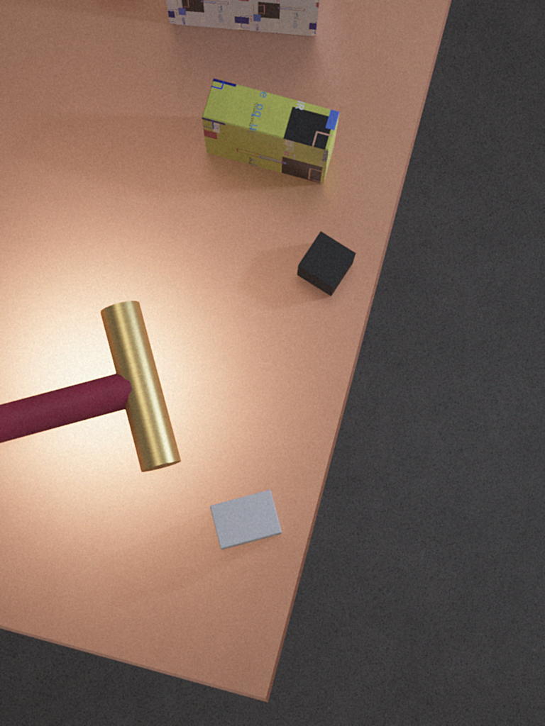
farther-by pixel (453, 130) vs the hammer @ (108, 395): 99.0 centimeters
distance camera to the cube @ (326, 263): 80.7 centimeters
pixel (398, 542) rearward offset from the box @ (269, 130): 90.8 centimeters
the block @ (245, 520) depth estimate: 76.6 centimeters
